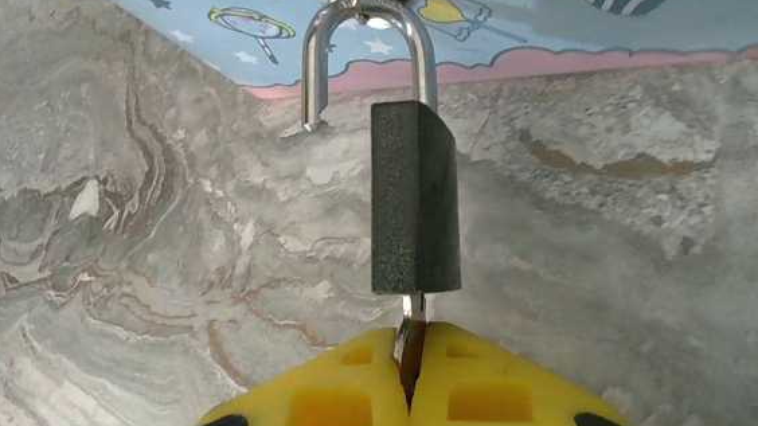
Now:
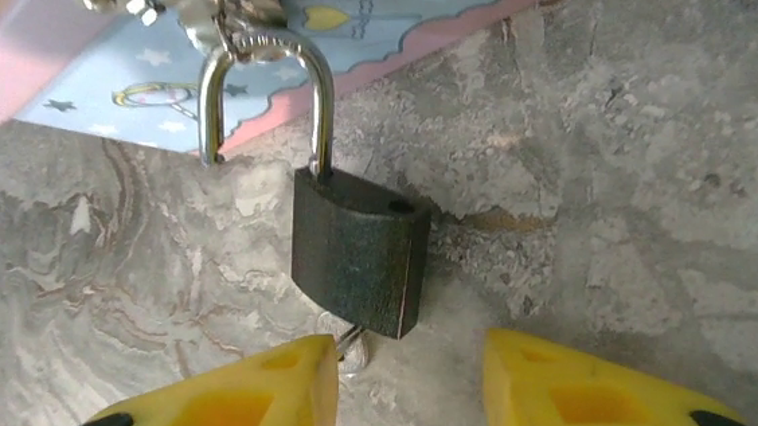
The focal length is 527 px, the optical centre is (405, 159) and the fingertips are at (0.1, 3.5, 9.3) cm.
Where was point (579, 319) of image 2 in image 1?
[752, 253]
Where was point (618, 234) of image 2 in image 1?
out of view
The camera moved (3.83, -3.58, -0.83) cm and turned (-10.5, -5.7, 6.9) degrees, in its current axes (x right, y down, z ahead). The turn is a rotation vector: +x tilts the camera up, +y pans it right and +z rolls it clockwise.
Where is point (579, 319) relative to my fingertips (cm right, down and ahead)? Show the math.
In image 1: (752, 253)
Lens distortion: small
Without the rotation = (752, 253) rotated by (10.5, 5.7, -6.9) degrees = (833, 111)
Parallax in x = 833 − 579 = 254 px
Pixels from centre = 833 − 405 = 428 px
Depth = (focal length × move right − pixels from centre × move ahead) ÷ parallax = (527 × 3.83 − 428 × (-0.83)) ÷ 254 = (2018.41 − (-355.24)) ÷ 254 = 2373.65 ÷ 254 = 9.3 cm
Right of the camera = (x − centre x) × depth ÷ focal length = (579 − 405) × 9.3 ÷ 527 = 3.1 cm
Down from the camera = (y − centre y) × depth ÷ focal length = (319 − 159) × 9.3 ÷ 527 = 2.8 cm
From the fingertips = (right, down, depth) − fingertips = (3.1, 2.8, 9.3) − (0.1, 3.5, 9.3) = (3.0, -0.7, 0.0) cm
Between the fingers? maybe
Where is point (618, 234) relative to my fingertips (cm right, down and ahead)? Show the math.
In image 1: out of view, so can't triangulate
Estimated depth ≈ 9.1 cm
Right of the camera = (x − centre x) × depth ÷ focal length = (618 − 405) × 9.1 ÷ 527 = 3.7 cm
Down from the camera = (y − centre y) × depth ÷ focal length = (234 − 159) × 9.1 ÷ 527 = 1.3 cm
From the fingertips = (right, down, depth) − fingertips = (3.7, 1.3, 9.1) − (0.1, 3.5, 9.3) = (3.6, -2.2, -0.2) cm
Between the fingers? no
